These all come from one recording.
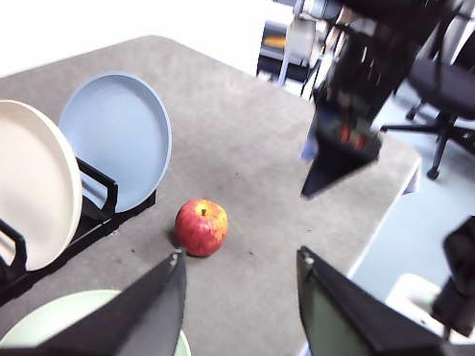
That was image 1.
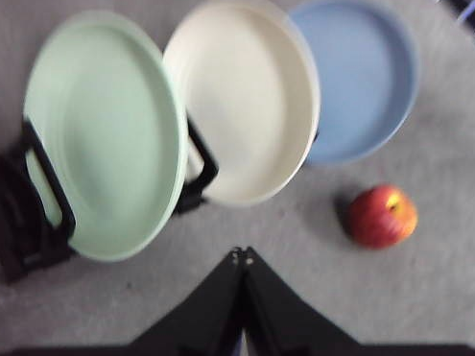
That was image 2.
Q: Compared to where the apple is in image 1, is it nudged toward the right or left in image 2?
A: Right.
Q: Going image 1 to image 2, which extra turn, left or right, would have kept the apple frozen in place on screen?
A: Right.
